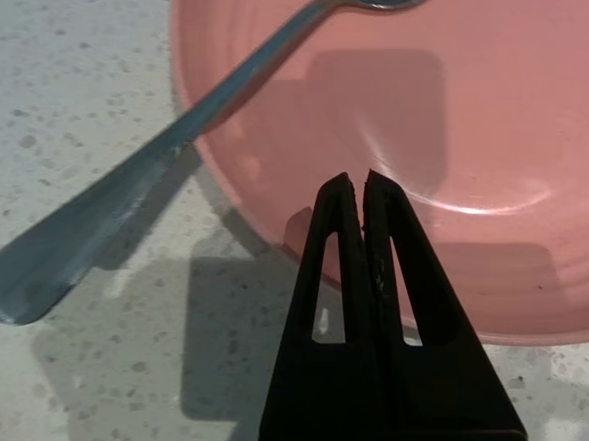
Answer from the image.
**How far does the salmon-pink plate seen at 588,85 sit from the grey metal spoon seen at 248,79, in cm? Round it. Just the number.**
11

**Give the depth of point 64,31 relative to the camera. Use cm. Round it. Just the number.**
18

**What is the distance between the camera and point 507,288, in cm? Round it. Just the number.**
14

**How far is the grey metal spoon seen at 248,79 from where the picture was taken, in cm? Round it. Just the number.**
15

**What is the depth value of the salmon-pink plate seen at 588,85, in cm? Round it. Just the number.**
16

